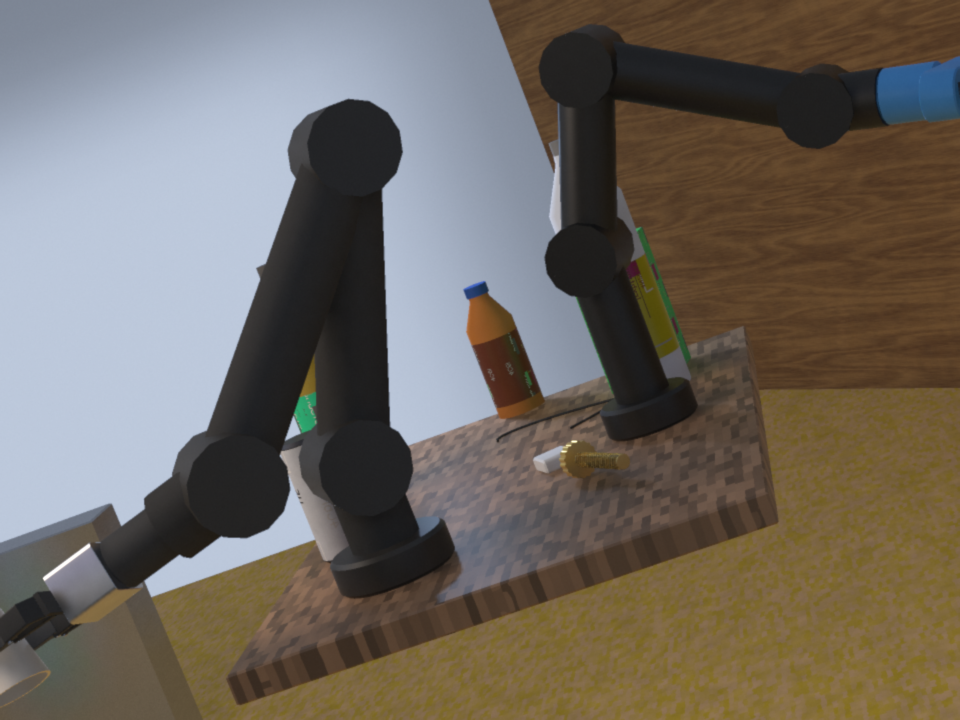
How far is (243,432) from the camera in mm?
1750

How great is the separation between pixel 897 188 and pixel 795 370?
3.324 ft

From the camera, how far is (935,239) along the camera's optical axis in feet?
18.248

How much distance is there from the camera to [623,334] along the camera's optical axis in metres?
2.096

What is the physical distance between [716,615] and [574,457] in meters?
2.639

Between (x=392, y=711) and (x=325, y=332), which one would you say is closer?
(x=325, y=332)

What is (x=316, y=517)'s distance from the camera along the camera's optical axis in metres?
2.056

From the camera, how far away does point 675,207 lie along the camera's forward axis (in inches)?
264.97

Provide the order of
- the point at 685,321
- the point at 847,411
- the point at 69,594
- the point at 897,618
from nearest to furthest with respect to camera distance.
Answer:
the point at 69,594 → the point at 897,618 → the point at 847,411 → the point at 685,321

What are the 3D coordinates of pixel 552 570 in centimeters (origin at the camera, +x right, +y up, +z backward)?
(6.3, -18.3, -173.7)

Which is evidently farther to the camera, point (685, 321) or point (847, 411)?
point (685, 321)

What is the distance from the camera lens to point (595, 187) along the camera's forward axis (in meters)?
2.065

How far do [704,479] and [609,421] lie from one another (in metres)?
0.299

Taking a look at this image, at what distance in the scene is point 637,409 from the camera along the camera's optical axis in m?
2.087

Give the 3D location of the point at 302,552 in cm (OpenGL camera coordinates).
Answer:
(-61.9, -67.1, -696.5)

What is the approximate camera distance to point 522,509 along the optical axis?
1.984 metres

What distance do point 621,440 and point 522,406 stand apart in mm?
393

